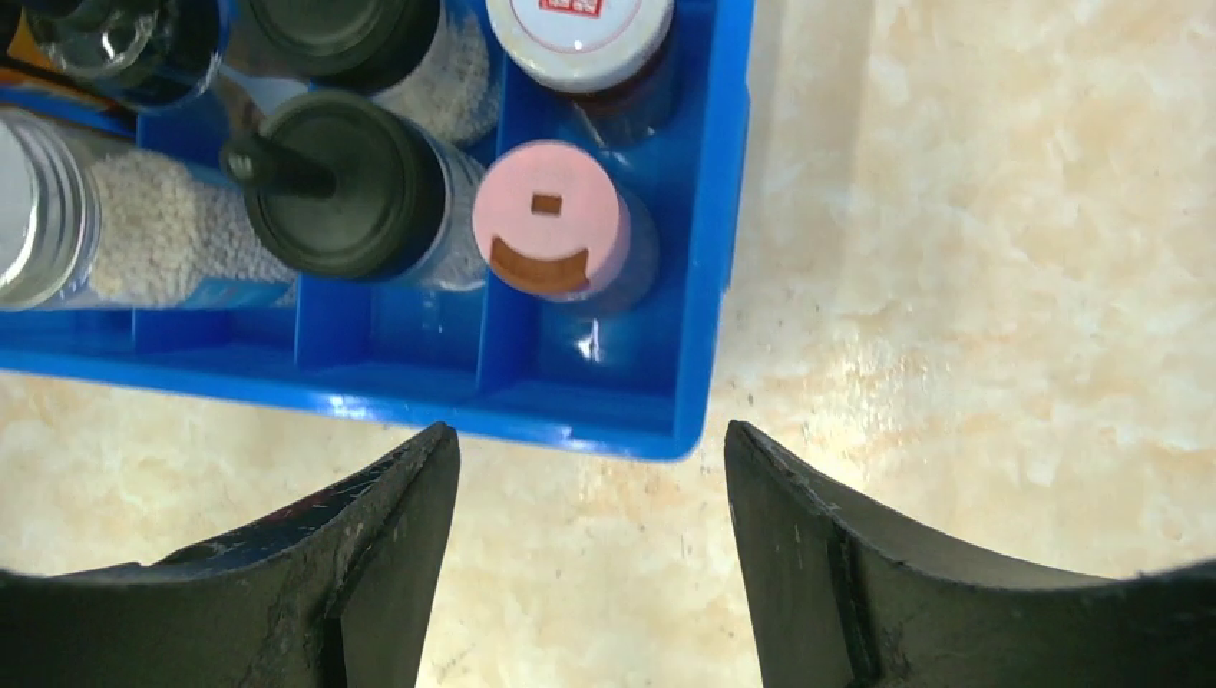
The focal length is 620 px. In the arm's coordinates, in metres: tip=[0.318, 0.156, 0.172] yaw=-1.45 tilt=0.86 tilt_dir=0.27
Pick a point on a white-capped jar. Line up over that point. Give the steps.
White-capped jar: pixel (592, 46)
Spot straight below the gripper: (651, 384)
Gap right in the image ≈ -0.010 m
Gap up in the image ≈ 0.116 m
Image right, in the arm's axes = (cos(yaw), sin(yaw)) = (cos(-1.45), sin(-1.45)) = (0.121, -0.993)
Image up, in the arm's axes = (-sin(yaw), cos(yaw)) = (0.993, 0.121)
Move = gap right · image right + gap up · image up = -0.010 · (0.121, -0.993) + 0.116 · (0.993, 0.121) = (0.114, 0.024) m
New position = tip + move = (0.318, 0.156) + (0.114, 0.024) = (0.432, 0.180) m
Length of the move = √(0.114² + 0.024²) = 0.116 m
Lined up before moving (within 0.02 m)? 0.116 ≥ 0.02, so no
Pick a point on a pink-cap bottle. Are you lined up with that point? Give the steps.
Pink-cap bottle: pixel (564, 228)
Spot straight below the gripper: (651, 384)
Gap right in the image ≈ -0.017 m
Gap up in the image ≈ 0.056 m
Image right, in the arm's axes = (cos(yaw), sin(yaw)) = (cos(-1.45), sin(-1.45)) = (0.121, -0.993)
Image up, in the arm's axes = (-sin(yaw), cos(yaw)) = (0.993, 0.121)
Move = gap right · image right + gap up · image up = -0.017 · (0.121, -0.993) + 0.056 · (0.993, 0.121) = (0.054, 0.024) m
New position = tip + move = (0.318, 0.156) + (0.054, 0.024) = (0.372, 0.180) m
Length of the move = √(0.054² + 0.024²) = 0.059 m
Lined up (within 0.02 m)? 0.059 ≥ 0.02, so no
